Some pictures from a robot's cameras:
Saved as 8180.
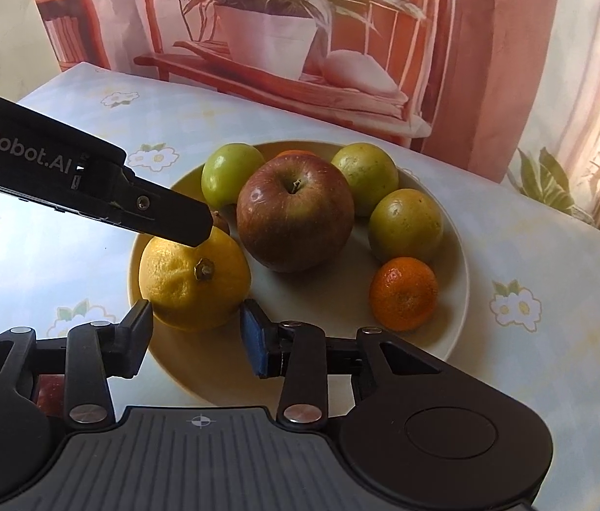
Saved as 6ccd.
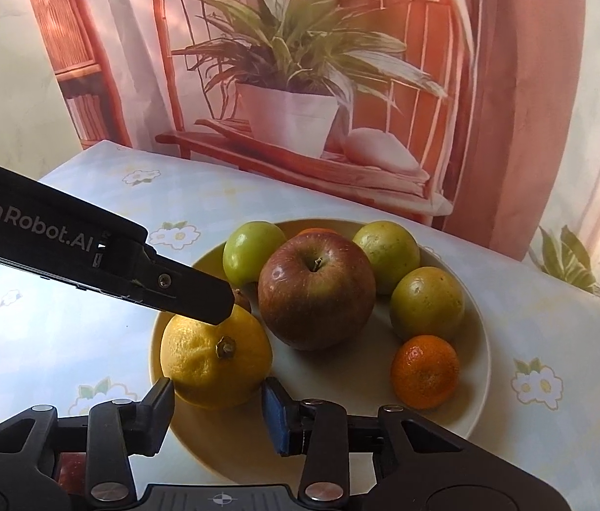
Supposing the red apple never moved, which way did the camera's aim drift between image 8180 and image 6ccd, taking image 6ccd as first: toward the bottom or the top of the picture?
the bottom
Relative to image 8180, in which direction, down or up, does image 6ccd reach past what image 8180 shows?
up
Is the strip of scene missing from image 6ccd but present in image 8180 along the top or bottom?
bottom
